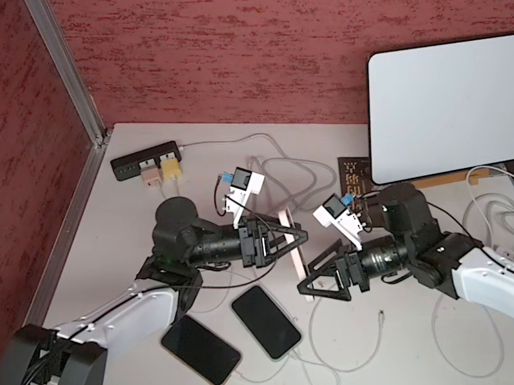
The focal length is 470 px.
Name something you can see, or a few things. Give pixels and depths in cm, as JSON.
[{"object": "green-cased phone", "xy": [267, 321], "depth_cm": 89.9}]
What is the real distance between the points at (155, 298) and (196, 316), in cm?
33.2
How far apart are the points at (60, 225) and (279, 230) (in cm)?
67.9
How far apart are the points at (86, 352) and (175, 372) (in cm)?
42.6
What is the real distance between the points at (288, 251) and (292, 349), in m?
0.265
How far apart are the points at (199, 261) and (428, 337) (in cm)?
46.9
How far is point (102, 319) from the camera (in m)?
0.519
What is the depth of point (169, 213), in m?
0.653
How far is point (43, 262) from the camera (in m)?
1.033
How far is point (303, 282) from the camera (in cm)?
69.7
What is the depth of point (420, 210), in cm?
66.4
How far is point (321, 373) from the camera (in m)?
0.850
